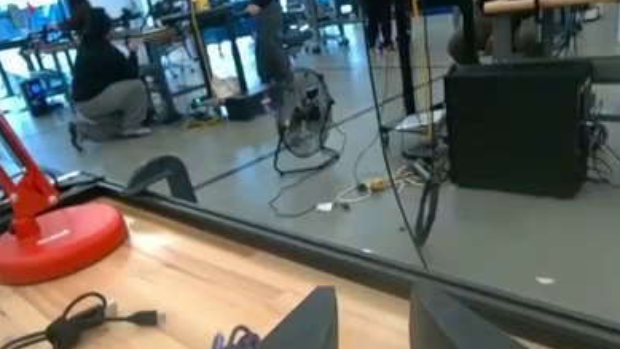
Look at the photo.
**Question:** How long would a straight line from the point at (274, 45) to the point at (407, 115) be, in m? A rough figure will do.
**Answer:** ~1.69 m

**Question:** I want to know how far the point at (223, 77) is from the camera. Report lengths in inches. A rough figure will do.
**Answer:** ~203 in

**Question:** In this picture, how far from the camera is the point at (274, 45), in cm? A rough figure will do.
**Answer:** ~471 cm

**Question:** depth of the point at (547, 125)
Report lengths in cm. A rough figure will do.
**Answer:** ~224 cm

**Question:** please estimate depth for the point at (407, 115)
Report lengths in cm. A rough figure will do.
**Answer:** ~355 cm

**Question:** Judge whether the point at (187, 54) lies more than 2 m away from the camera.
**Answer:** Yes

